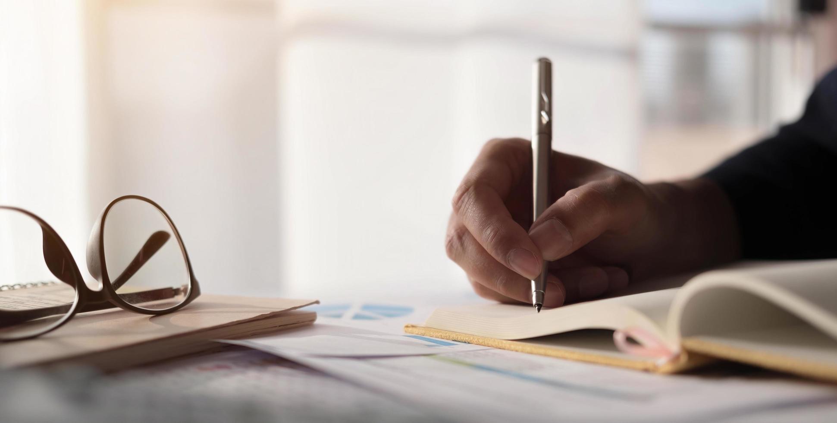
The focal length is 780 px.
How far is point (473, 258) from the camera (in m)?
0.420
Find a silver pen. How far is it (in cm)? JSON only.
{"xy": [541, 157], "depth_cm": 43.1}
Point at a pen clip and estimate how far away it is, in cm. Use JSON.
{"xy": [542, 96], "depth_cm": 42.9}
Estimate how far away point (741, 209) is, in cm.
55.6
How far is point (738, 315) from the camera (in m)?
0.296
